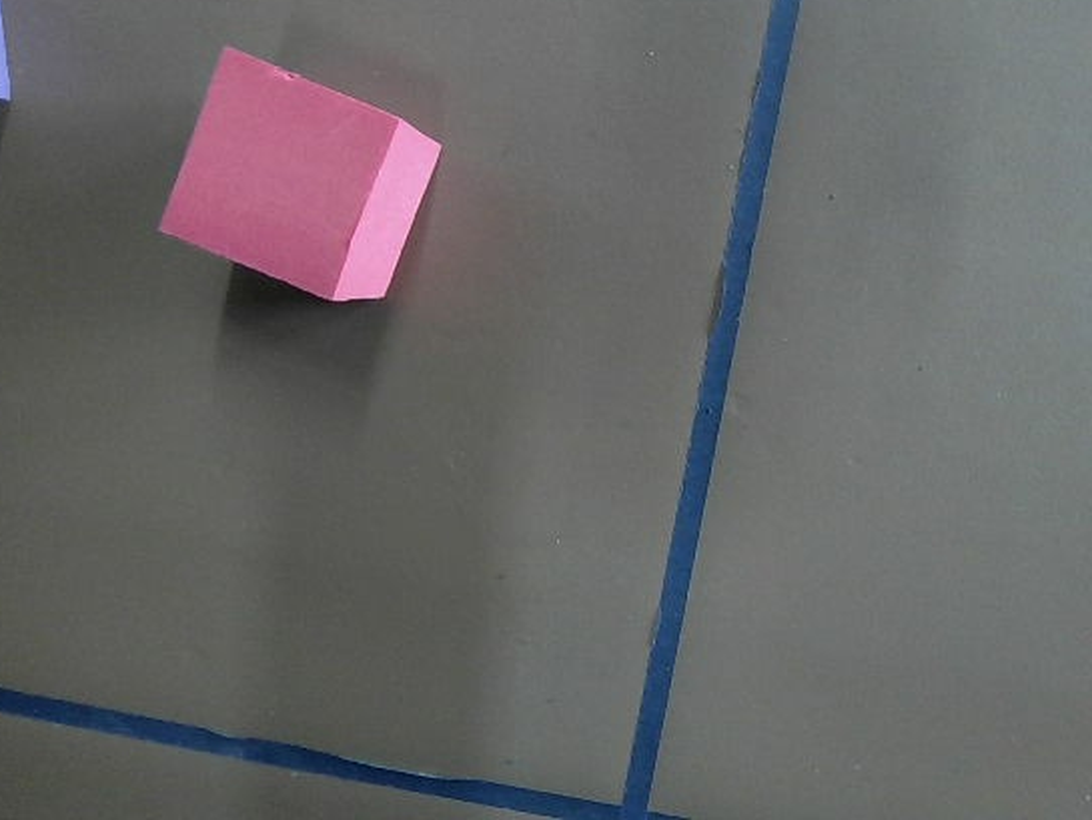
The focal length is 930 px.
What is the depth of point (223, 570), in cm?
35.9
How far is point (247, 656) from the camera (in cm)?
36.2
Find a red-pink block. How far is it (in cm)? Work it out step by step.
Location: (301, 183)
Opposite edges: (193, 138), (408, 226)
Size in the image = √((408 - 193)² + (226 - 138)²) = 232 px
Real size ≈ 7.5 cm
Depth = focal length × real size / size in the image = 930 × 7.5 / 232 = 30.1 cm
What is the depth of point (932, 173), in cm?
34.2
